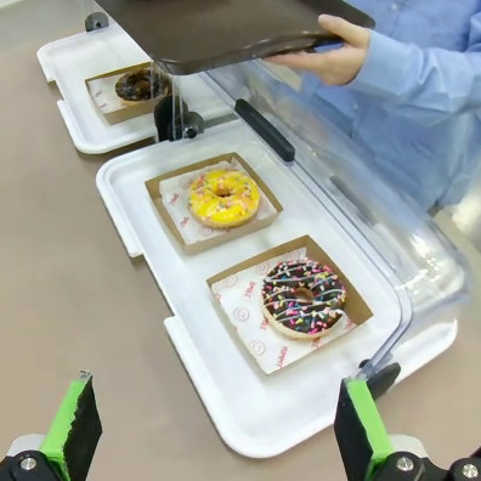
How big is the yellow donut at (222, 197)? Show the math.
Real size ≈ 9.1 cm
Edge pixels: (188, 199), (259, 199)
Size in the image = 259 - 188 = 71 px
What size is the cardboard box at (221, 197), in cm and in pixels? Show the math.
Real size ≈ 14.3 cm
Edge pixels: (163, 220), (263, 182)
Size in the image = √((263 - 163)² + (220 - 182)²) = 107 px
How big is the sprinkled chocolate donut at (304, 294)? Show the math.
Real size ≈ 8.9 cm
Edge pixels: (262, 298), (344, 298)
Size in the image = 344 - 262 = 82 px
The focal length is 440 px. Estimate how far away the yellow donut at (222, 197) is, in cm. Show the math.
Distance = focal length × real size / size in the image = 440 × 9.1 / 71 = 56.4 cm
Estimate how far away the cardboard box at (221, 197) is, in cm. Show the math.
Distance = focal length × real size / size in the image = 440 × 14.3 / 107 = 58.8 cm
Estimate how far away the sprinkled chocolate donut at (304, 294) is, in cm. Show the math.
Distance = focal length × real size / size in the image = 440 × 8.9 / 82 = 47.8 cm
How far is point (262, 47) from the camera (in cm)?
40.9
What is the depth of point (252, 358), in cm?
45.5
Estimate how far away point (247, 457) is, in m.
0.401
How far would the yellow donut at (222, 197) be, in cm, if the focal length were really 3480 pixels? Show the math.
Distance = focal length × real size / size in the image = 3480 × 9.1 / 71 = 446.0 cm
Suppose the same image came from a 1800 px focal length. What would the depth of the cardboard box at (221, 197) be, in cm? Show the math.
Distance = focal length × real size / size in the image = 1800 × 14.3 / 107 = 240.6 cm
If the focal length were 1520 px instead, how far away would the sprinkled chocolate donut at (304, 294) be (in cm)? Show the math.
Distance = focal length × real size / size in the image = 1520 × 8.9 / 82 = 165.0 cm
